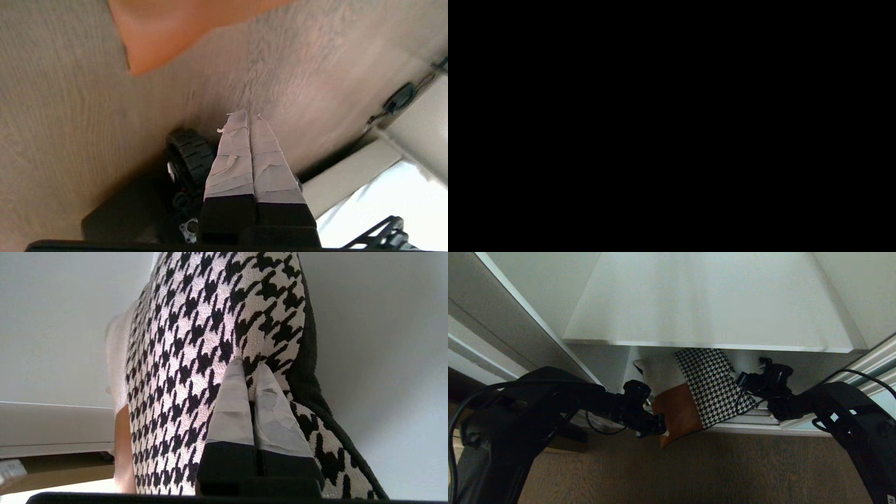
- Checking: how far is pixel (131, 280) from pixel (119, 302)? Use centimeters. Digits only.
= 6.6
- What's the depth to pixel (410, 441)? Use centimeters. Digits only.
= 20.1
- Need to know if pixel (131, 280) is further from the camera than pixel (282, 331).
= Yes
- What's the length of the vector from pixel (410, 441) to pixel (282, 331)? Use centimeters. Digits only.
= 16.2
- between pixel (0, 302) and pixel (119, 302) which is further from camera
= pixel (119, 302)
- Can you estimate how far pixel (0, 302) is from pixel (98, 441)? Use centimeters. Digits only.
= 35.8
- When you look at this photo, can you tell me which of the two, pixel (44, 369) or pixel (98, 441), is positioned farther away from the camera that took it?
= pixel (98, 441)
